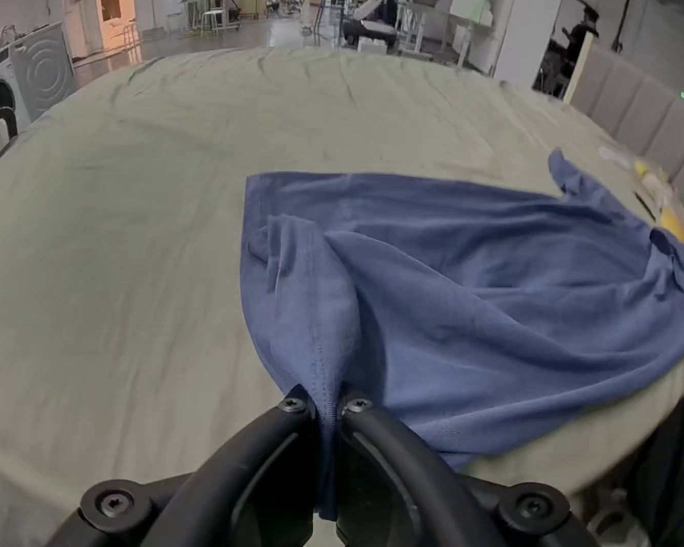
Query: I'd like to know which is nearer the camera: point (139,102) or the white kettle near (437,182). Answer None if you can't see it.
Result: None
Query: please estimate depth for point (85,402)
Result: 133 mm
Query: Find the green bed sheet. Give the pixel, then the depth in mm. Answer None if you can't see it.
Result: (131,206), 242 mm
Query: If I'm looking through this camera, how far away is point (109,169)?
Result: 277 mm
